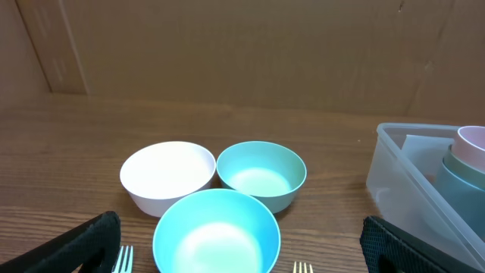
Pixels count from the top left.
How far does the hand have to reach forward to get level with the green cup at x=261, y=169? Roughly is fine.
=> About 0.25 m
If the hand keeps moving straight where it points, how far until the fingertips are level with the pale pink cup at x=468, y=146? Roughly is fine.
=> About 0.14 m
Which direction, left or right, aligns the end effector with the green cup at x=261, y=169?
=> Right
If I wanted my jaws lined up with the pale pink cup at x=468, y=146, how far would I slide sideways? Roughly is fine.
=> Right: 0.22 m
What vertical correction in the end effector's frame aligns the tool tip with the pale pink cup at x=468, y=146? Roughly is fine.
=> Down: 0.04 m
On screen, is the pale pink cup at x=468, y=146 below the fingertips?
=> No
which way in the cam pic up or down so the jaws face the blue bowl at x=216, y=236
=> Down
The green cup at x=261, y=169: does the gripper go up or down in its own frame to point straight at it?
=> Down
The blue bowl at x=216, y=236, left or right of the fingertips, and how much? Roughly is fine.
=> Left: 0.03 m
